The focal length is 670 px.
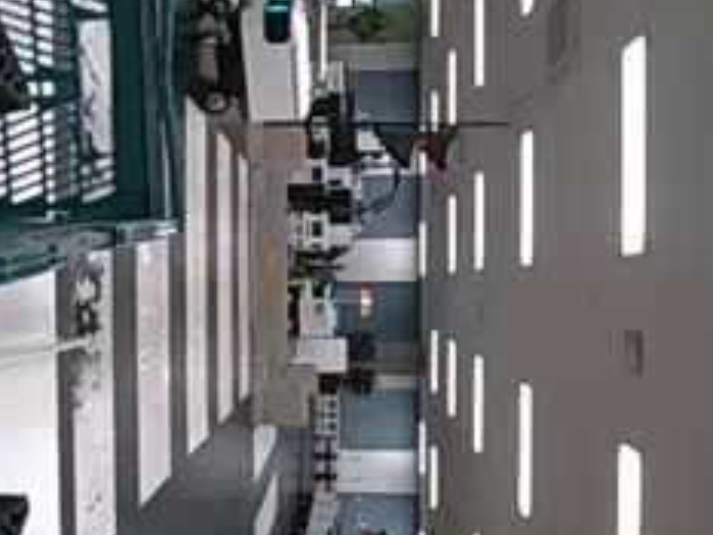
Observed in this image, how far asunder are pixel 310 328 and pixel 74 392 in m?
7.392

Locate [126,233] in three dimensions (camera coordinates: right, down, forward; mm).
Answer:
(-128, -19, 357)

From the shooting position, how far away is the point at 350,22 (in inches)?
550.04

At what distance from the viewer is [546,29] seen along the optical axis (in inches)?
238.61

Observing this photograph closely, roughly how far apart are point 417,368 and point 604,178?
9.786m

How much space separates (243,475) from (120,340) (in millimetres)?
3620

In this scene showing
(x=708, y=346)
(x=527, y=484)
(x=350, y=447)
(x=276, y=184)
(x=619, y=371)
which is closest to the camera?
(x=708, y=346)

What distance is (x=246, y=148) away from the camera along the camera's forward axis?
6.340 metres

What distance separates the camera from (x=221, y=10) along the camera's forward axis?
4.486 meters

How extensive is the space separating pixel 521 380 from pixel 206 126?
3979 mm

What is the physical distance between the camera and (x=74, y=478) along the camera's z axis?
2308 millimetres

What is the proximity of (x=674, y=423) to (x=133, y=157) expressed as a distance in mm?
3761

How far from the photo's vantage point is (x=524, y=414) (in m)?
6.438

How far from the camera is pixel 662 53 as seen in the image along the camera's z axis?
390.8 centimetres

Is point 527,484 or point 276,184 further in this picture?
point 276,184

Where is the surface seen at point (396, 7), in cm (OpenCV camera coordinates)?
(74.5, -527.9, 1394.0)

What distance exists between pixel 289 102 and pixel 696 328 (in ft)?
9.139

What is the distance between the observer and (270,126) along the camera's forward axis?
21.782 feet

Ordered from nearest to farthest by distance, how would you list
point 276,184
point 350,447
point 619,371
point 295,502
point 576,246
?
point 619,371 < point 576,246 < point 276,184 < point 295,502 < point 350,447

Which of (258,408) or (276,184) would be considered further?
(276,184)

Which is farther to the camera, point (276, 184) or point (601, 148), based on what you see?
point (276, 184)

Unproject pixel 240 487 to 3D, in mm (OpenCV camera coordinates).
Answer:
(-1054, 1989, 5805)

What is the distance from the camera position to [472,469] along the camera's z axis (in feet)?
29.231
